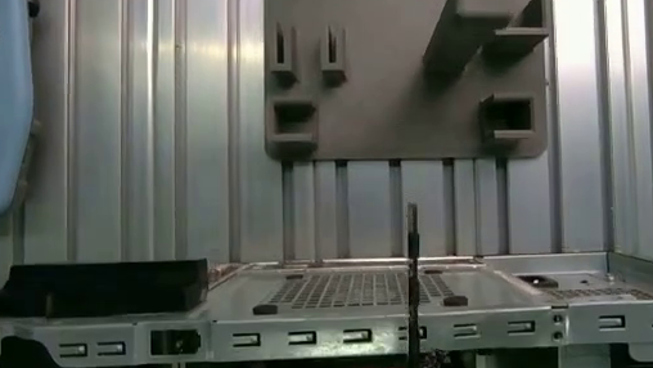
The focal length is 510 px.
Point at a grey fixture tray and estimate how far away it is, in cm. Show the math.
Position in the image: (408, 4)
Edge pixels: (266, 10), (547, 7)
Size in the image = √((547 - 266)² + (10 - 7)²) = 281 px
Real size ≈ 19.9 cm
Distance = focal length · real size / size in the image = 510 · 19.9 / 281 = 36.1 cm
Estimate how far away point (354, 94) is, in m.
0.372
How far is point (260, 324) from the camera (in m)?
0.202
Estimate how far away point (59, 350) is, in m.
0.200
